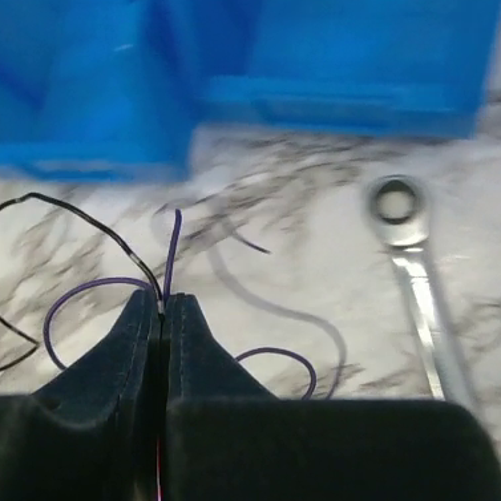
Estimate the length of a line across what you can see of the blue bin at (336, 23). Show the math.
Real size ≈ 14.7 cm
Edge pixels: (170, 27), (497, 27)
Apparent size = 497 - 170 = 327 px
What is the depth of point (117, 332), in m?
0.109
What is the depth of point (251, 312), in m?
0.308
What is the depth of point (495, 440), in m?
0.251
